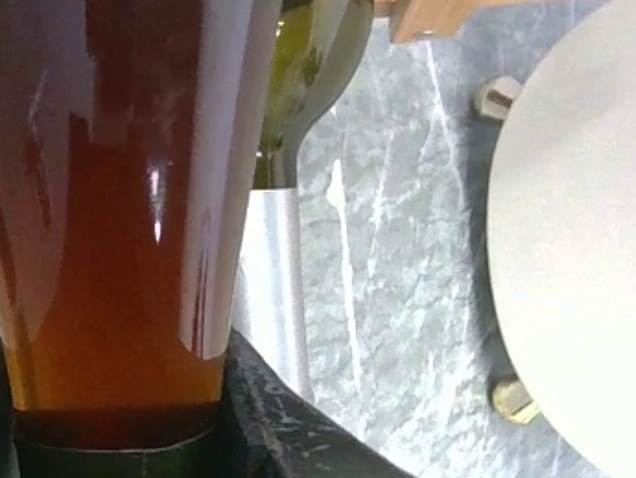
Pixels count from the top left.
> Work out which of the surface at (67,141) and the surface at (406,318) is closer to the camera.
the surface at (67,141)
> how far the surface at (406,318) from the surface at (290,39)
8.4 inches
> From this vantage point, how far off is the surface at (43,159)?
3.5 inches
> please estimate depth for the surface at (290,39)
7.7 inches
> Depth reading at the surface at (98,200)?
3.6 inches
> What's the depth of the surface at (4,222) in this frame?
3.6 inches
